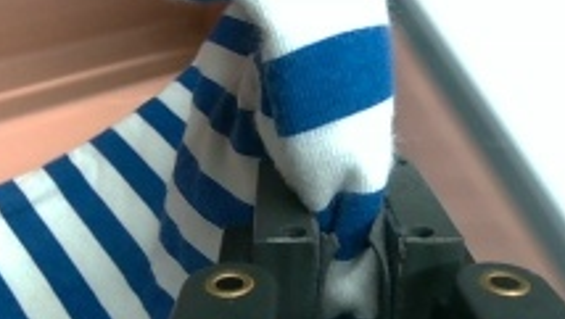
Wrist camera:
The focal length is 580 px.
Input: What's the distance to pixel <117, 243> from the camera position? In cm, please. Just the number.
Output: 18.9
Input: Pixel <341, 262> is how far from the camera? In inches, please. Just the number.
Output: 3.5
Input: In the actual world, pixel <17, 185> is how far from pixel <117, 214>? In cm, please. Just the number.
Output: 3.4
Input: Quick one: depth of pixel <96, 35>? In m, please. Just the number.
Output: 0.225
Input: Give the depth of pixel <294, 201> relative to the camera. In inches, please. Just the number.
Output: 3.6
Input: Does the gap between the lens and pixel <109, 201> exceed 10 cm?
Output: yep
